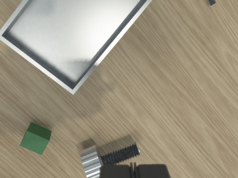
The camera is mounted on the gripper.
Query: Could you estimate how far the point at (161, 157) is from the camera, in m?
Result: 0.290 metres
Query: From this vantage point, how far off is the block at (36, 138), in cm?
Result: 23.9 centimetres
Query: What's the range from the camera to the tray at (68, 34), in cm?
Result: 23.9 centimetres
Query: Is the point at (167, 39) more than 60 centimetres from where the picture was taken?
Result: no
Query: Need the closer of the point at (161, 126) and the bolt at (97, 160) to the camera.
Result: the bolt at (97, 160)
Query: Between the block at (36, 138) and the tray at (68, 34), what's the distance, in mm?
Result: 100 millimetres
